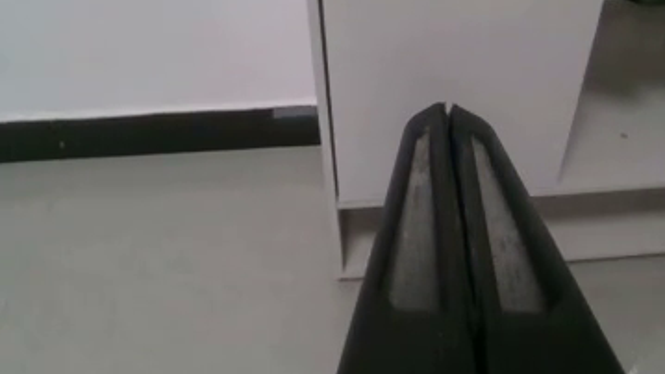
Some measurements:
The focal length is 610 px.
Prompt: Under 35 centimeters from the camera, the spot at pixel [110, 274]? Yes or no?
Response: No

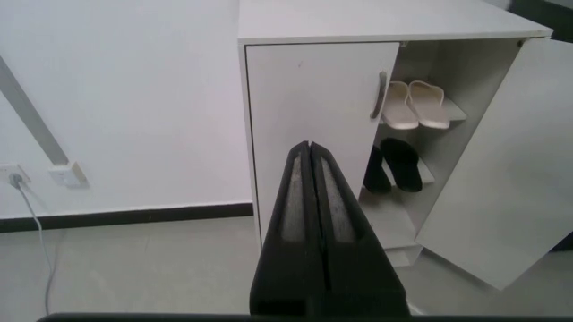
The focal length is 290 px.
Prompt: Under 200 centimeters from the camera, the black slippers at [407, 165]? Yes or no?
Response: Yes

